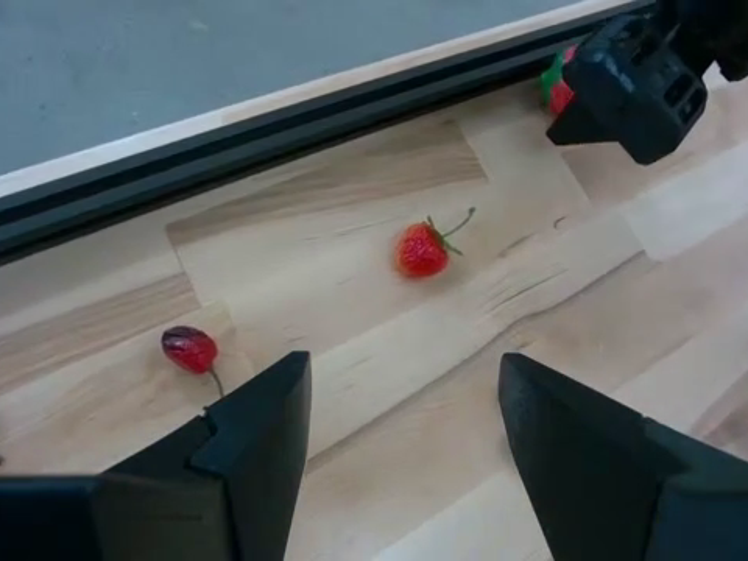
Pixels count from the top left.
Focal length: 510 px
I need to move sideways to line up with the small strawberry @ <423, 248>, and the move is 2.0 cm right.
